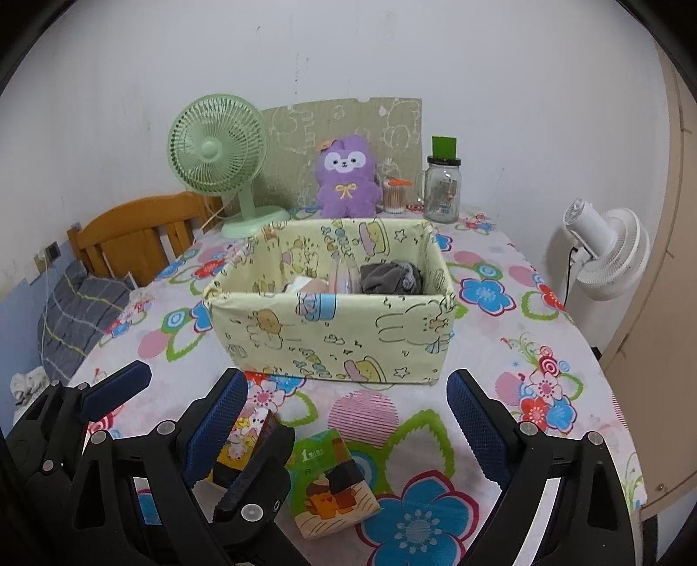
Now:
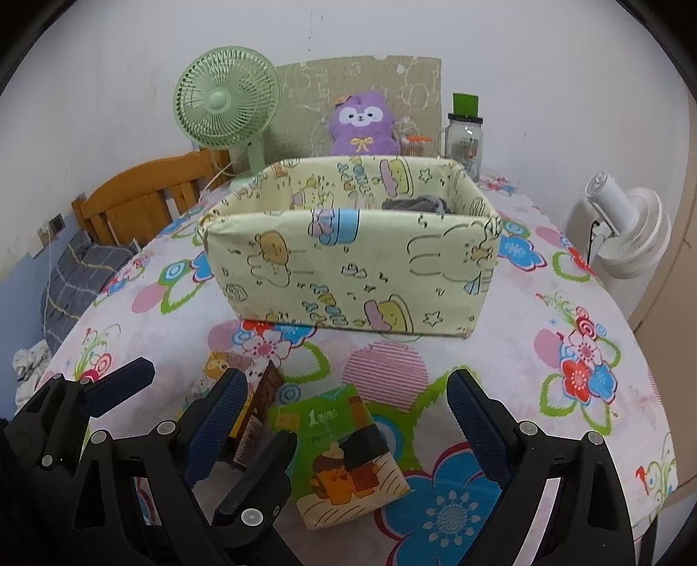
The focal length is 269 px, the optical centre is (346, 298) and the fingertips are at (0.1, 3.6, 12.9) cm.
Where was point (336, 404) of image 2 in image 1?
[322, 444]
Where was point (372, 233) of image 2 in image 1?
[347, 312]
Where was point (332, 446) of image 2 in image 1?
[320, 476]
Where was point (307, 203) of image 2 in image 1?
[294, 262]
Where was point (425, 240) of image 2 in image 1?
[390, 317]
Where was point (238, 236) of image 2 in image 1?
[238, 311]
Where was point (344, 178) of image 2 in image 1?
[327, 240]
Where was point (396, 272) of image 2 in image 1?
[368, 340]
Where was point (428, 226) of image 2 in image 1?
[391, 306]
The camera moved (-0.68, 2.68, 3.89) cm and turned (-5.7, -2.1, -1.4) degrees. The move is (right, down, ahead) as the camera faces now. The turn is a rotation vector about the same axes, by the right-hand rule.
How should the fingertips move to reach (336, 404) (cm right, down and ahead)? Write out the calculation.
In image 1: (322, 444)
Lens distortion: too large to triangulate
Depth by eye ≈ 13.5 cm
Right of the camera ≈ -0.5 cm
Down from the camera ≈ 5.6 cm
From the fingertips = (right, down, depth) - fingertips = (-0.5, 5.6, 13.5) - (0.1, 3.6, 12.9) = (-0.6, 2.0, 0.6) cm
Between the fingers? no
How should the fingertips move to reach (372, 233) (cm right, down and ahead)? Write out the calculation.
In image 1: (347, 312)
Lens distortion: small
Without the rotation = (347, 312) rotated by (5.7, 2.1, 1.4) degrees = (357, 285)
Parallax in y = 285 - 233 = 52 px
Pixels from centre = 285 - 298 = -13 px
Depth = (focal length * move down - pixels from centre * move ahead) / parallax = (269 * 2.68 - (-13) * 3.89) / 52 = (720.92 - (-50.57)) / 52 = 771.49 / 52 = 14.8 cm
Right of the camera = (x - centre x) * depth / focal length = (372 - 346) * 14.8 / 269 = 1.4 cm
Down from the camera = (y - centre y) * depth / focal length = (233 - 298) * 14.8 / 269 = -3.6 cm
From the fingertips = (right, down, depth) - fingertips = (1.4, -3.6, 14.8) - (0.1, 3.6, 12.9) = (1.3, -7.2, 1.9) cm
Between the fingers? no
